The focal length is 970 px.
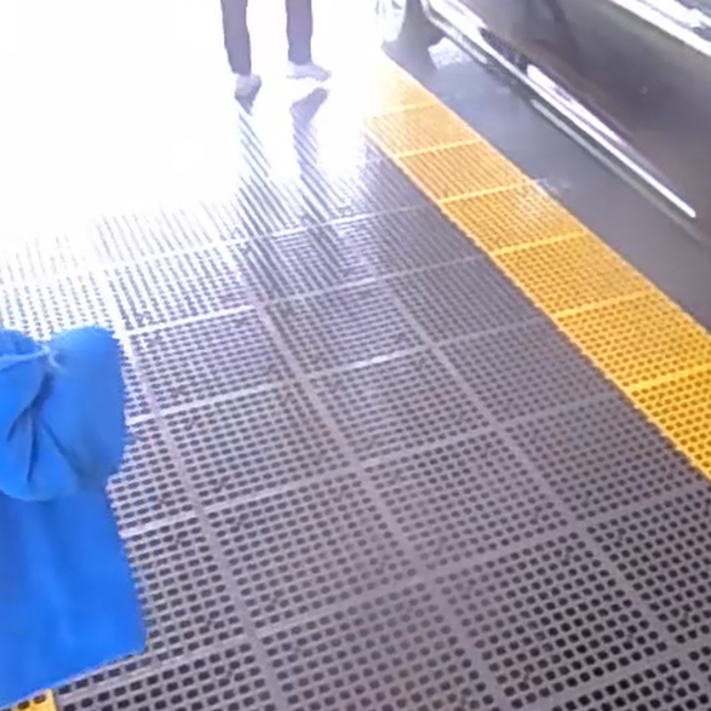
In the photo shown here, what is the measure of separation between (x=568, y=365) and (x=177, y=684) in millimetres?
1531

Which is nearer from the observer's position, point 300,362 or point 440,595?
point 440,595

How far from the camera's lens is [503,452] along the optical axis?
2.58 m

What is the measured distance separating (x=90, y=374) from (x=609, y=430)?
6.242 ft

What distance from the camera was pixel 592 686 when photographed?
75.25 inches

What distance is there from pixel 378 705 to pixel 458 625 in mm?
277

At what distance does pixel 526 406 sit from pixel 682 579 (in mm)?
728

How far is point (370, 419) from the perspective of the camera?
2668 millimetres

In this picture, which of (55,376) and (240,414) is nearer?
(55,376)

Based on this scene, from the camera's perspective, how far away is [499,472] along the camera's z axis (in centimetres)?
251.3

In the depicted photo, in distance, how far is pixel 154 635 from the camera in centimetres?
200.2

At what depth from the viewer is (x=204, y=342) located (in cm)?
296.4

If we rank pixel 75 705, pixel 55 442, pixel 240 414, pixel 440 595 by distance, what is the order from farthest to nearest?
pixel 240 414 → pixel 440 595 → pixel 75 705 → pixel 55 442

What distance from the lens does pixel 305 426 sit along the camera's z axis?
263.6cm

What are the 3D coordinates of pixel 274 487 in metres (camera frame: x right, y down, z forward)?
(-0.199, 0.340, 2.428)

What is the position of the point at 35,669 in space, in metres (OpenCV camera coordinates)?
(-0.388, 0.386, 1.175)

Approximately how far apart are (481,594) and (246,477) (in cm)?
69.7

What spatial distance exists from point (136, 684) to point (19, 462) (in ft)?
3.55

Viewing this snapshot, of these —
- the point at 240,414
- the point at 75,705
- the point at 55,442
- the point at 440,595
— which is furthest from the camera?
the point at 240,414

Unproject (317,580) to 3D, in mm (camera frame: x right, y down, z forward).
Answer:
(-82, 515, 2154)

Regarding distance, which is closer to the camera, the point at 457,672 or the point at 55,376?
the point at 55,376

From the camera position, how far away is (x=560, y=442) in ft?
8.59

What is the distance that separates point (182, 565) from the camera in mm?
2199
